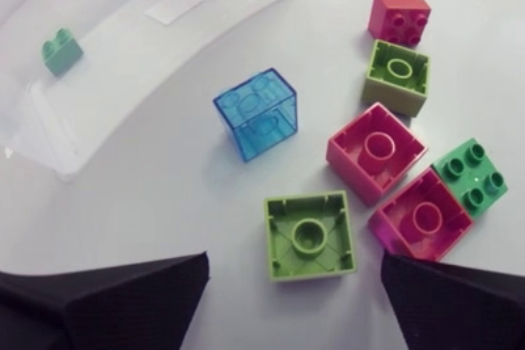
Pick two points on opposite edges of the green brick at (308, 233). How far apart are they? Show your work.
Real size ≈ 3.1 cm
Edges: (304, 196), (313, 276)
Size in the image = √((313 − 304)² + (276 − 196)²) = 81 px
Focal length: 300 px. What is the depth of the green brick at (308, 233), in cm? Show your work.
Depth = focal length × real size / size in the image = 300 × 3.1 / 81 = 11.5 cm
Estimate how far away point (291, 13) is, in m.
0.184
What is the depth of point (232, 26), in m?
0.180
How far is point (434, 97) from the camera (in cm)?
15.6
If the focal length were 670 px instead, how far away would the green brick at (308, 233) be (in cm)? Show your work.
Depth = focal length × real size / size in the image = 670 × 3.1 / 81 = 25.6 cm
